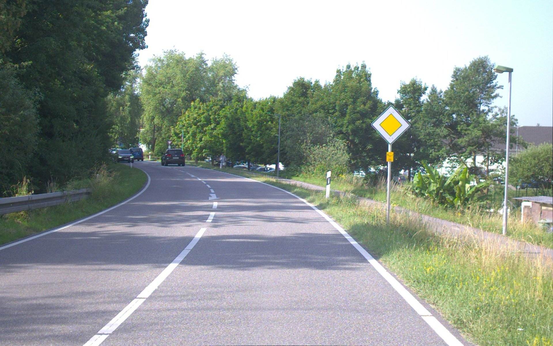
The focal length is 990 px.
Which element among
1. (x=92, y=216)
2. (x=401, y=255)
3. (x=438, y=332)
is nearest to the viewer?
(x=438, y=332)

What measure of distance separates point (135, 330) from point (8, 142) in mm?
24539

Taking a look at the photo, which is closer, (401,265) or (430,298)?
(430,298)

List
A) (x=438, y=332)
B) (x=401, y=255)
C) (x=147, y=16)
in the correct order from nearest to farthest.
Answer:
(x=438, y=332) → (x=401, y=255) → (x=147, y=16)

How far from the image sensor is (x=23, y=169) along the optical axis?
38.3 m

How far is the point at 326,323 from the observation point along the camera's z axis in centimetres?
957

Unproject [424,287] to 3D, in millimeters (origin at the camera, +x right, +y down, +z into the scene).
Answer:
(1746, 1371, 11517)

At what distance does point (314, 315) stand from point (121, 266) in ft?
16.5

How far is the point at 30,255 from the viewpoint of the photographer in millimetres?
16032

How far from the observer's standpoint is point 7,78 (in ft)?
94.4

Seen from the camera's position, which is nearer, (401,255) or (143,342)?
(143,342)

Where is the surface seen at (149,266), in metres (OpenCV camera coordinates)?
(-1.84, 1.41, 14.49)

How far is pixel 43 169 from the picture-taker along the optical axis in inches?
1595

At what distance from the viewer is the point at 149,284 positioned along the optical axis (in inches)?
489

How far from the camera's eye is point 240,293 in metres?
11.7

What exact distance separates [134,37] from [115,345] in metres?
65.5

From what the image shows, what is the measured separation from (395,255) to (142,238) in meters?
5.98

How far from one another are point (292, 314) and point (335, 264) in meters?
4.96

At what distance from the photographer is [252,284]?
1249cm

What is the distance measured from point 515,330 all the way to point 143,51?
62856mm

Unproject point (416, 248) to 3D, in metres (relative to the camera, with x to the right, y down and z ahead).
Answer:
(2.43, 1.35, 16.89)

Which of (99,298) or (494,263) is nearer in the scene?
(99,298)

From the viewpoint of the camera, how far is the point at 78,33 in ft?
134
